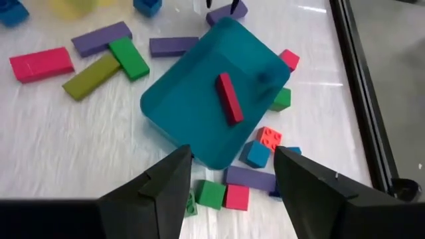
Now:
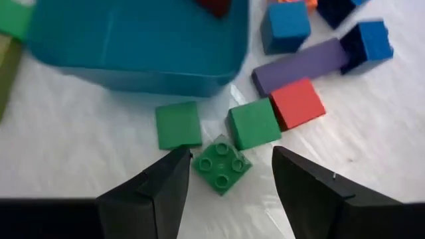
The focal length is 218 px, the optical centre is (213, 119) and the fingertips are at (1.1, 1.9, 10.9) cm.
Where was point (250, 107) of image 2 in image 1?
[214, 185]
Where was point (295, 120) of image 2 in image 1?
[231, 205]
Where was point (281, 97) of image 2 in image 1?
[231, 190]
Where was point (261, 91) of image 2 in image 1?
[224, 179]
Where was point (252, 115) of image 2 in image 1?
[213, 190]
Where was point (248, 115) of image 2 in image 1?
[211, 189]
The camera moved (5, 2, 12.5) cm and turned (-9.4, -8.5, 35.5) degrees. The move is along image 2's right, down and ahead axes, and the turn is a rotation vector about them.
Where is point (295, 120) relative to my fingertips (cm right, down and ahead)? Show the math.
Same point in image 1: (231, 205)
Lens distortion: small
Corrected for the turn = (231, 205) rotated by (9.4, 8.5, -35.5) degrees = (297, 135)
Shift in y = 135 - 120 = 15 px
Pixels from centre = 135 - 119 = 16 px
Depth = (focal length * move down - pixels from centre * move ahead) / shift = (218 * 2 - 16 * 12.5) / 15 = (436 - 200) / 15 = 236 / 15 = 15.7 cm
Right of the camera = (x - centre x) * depth / focal length = (295 - 213) * 15.7 / 218 = 5.9 cm
Down from the camera = (y - centre y) * depth / focal length = (120 - 119) * 15.7 / 218 = 0.1 cm
Offset = (right, down, depth) - fingertips = (5.9, 0.1, 15.7) - (1.1, 1.9, 10.9) = (4.8, -1.8, 4.8) cm
Between the fingers? no
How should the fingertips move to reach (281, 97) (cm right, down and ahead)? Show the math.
Same point in image 1: (231, 190)
Lens distortion: small
Corrected for the turn = (231, 190) rotated by (9.4, 8.5, -35.5) degrees = (289, 123)
Shift in y = 123 - 97 = 26 px
Pixels from centre = 123 - 119 = 4 px
Depth = (focal length * move down - pixels from centre * move ahead) / shift = (218 * 2 - 4 * 12.5) / 26 = (436 - 50) / 26 = 386 / 26 = 14.8 cm
Right of the camera = (x - centre x) * depth / focal length = (281 - 213) * 14.8 / 218 = 4.6 cm
Down from the camera = (y - centre y) * depth / focal length = (97 - 119) * 14.8 / 218 = -1.5 cm
Offset = (right, down, depth) - fingertips = (4.6, -1.5, 14.8) - (1.1, 1.9, 10.9) = (3.5, -3.4, 3.9) cm
Between the fingers? no
